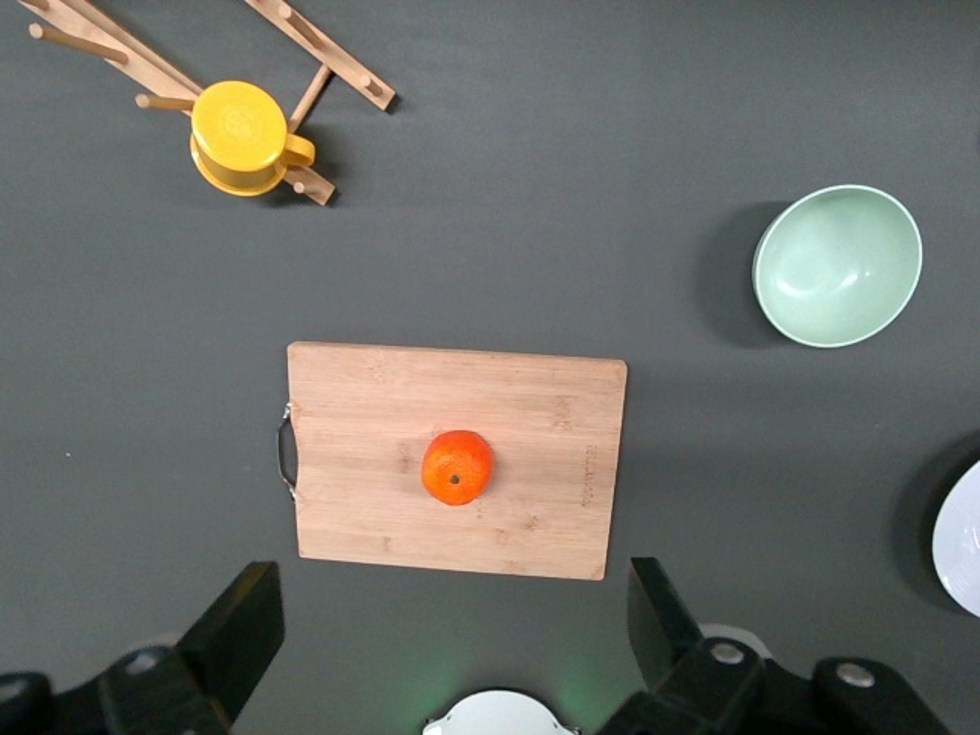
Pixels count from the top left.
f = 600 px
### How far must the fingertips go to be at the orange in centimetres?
38.1

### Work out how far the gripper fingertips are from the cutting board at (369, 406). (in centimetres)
44.3

